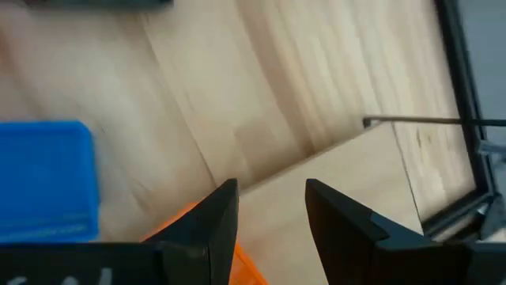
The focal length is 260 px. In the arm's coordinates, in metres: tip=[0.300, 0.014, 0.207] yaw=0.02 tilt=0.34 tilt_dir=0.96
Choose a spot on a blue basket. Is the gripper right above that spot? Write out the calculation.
Blue basket: at (50, 202)
Spot straight below the gripper: (224, 143)
Error right in the image ≈ -0.196 m
Error up in the image ≈ -0.063 m
Image right, in the arm's axes = (cos(yaw), sin(yaw)) = (cos(0.02), sin(0.02)) = (1.000, 0.020)
Image up, in the arm's axes = (-sin(yaw), cos(yaw)) = (-0.020, 1.000)
Move = error right × image right + error up × image up = -0.196 × (1.000, 0.020) + (-0.063) × (-0.020, 1.000) = (-0.195, -0.067) m
Goal = tip + move = (0.300, 0.014) + (-0.195, -0.067) = (0.105, -0.053) m
Distance to move = √((-0.195)² + (-0.067)²) = 0.206 m
Lined up (within 0.02 m)? 0.206 ≥ 0.02, so no
